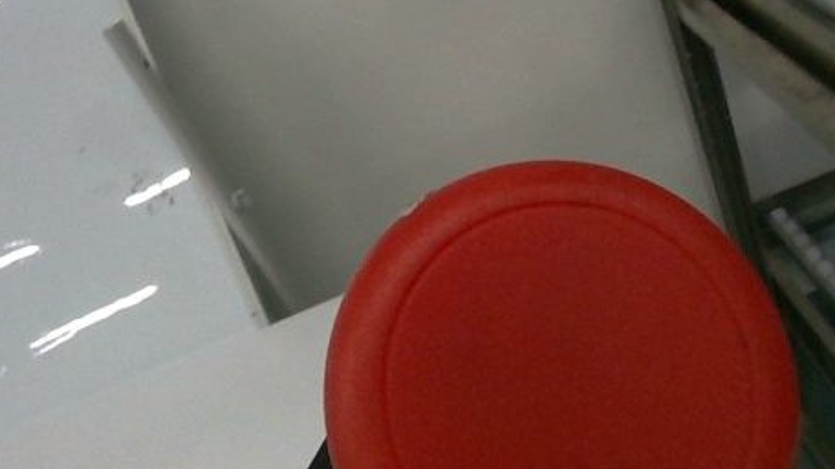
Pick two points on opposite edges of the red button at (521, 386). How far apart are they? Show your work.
Real size ≈ 4.1 cm
Edges: (325, 386), (797, 386)
Size in pixels = 797 − 325 = 472 px
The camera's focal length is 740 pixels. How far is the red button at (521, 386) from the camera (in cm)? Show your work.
Distance = focal length × real size ÷ size in pixels = 740 × 4.1 ÷ 472 = 6.4 cm
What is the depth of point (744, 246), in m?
1.102
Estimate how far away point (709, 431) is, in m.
0.061
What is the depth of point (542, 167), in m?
0.063
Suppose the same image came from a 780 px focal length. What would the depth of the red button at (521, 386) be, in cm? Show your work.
Distance = focal length × real size ÷ size in pixels = 780 × 4.1 ÷ 472 = 6.8 cm
